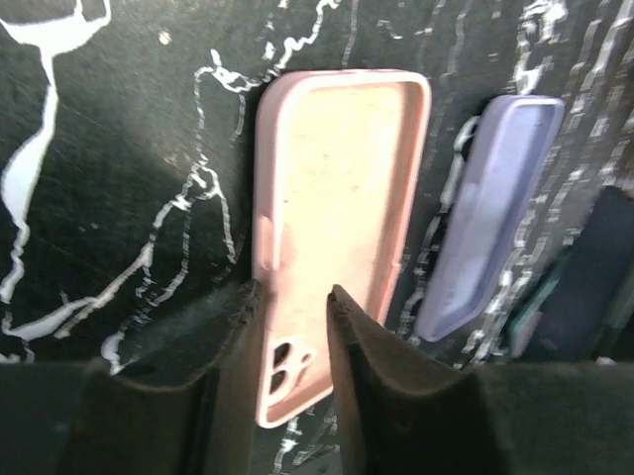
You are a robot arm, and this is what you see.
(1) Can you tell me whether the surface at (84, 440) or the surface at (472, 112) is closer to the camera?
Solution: The surface at (84, 440)
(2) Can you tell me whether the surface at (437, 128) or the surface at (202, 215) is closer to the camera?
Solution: The surface at (202, 215)
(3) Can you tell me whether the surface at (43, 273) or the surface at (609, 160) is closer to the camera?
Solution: The surface at (43, 273)
